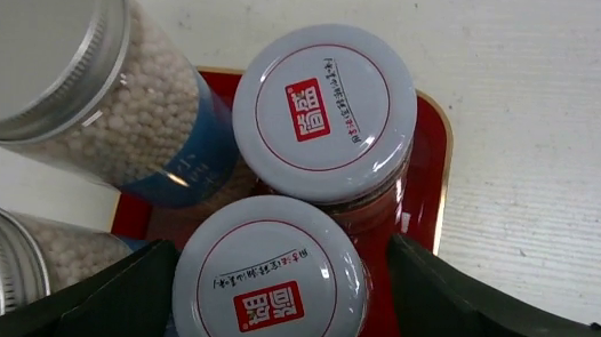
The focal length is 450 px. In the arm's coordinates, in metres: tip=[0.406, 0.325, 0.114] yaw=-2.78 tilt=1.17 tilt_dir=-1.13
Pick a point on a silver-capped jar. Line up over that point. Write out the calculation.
Silver-capped jar: pixel (31, 25)
Going straight down, the gripper lands at: (280, 247)
Offset right in the image: about -0.046 m
Offset up in the image: about 0.045 m
Image right, in the arm's axes = (cos(yaw), sin(yaw)) = (cos(-2.78), sin(-2.78)) = (-0.935, -0.354)
Image up, in the arm's axes = (-sin(yaw), cos(yaw)) = (0.354, -0.935)
Move = offset right * image right + offset up * image up = -0.046 * (-0.935, -0.354) + 0.045 * (0.354, -0.935) = (0.059, -0.026) m
Target = tip + move = (0.406, 0.325) + (0.059, -0.026) = (0.465, 0.299) m
Length of the move = sqrt(0.059^2 + (-0.026)^2) = 0.064 m
Already lined up (within 0.02 m)? 0.064 >= 0.02, so no
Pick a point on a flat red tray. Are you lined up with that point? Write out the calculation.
Flat red tray: pixel (433, 169)
Going straight down, the gripper lands at: (280, 247)
Offset right in the image: about 0.059 m
Offset up in the image: about 0.046 m
Image right, in the arm's axes = (cos(yaw), sin(yaw)) = (cos(-2.78), sin(-2.78)) = (-0.935, -0.354)
Image up, in the arm's axes = (-sin(yaw), cos(yaw)) = (0.354, -0.935)
Move = offset right * image right + offset up * image up = 0.059 * (-0.935, -0.354) + 0.046 * (0.354, -0.935) = (-0.039, -0.064) m
Target = tip + move = (0.406, 0.325) + (-0.039, -0.064) = (0.367, 0.261) m
Length of the move = sqrt((-0.039)^2 + (-0.064)^2) = 0.075 m
Lined up (within 0.02 m)? 0.075 >= 0.02, so no
